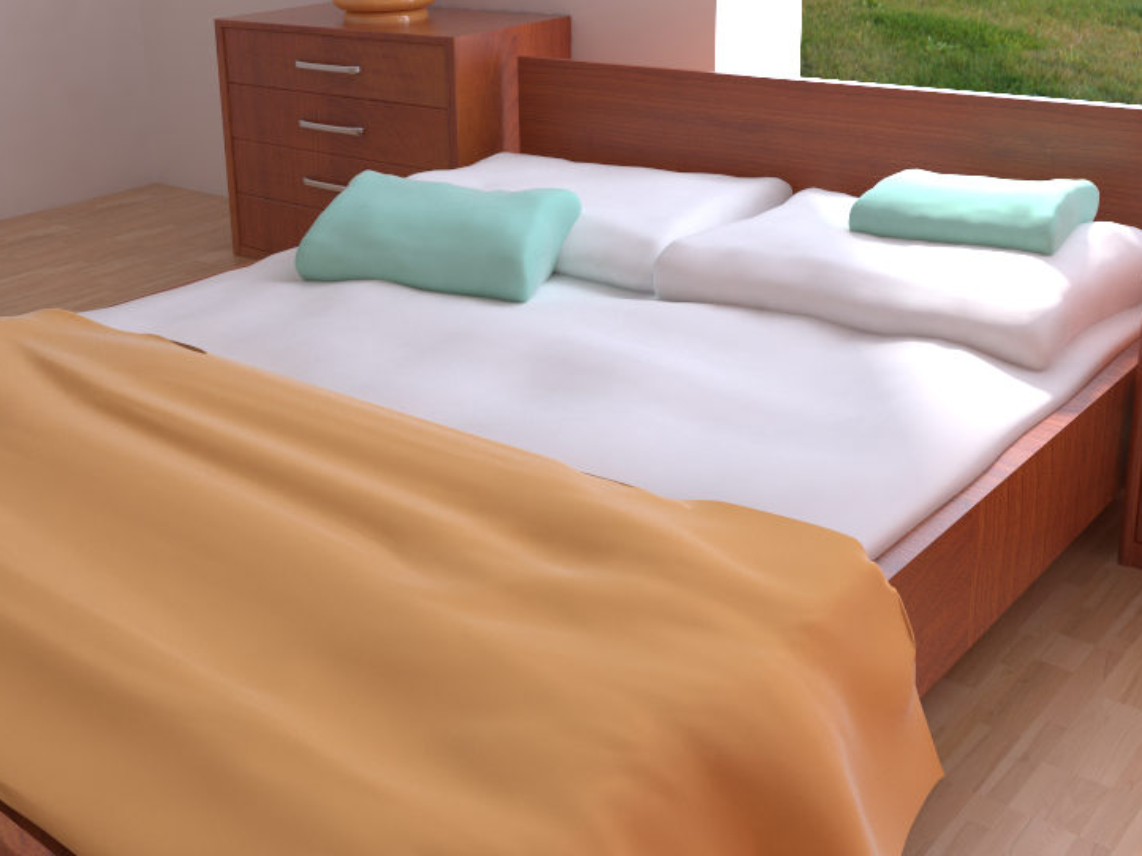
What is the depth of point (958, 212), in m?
2.168
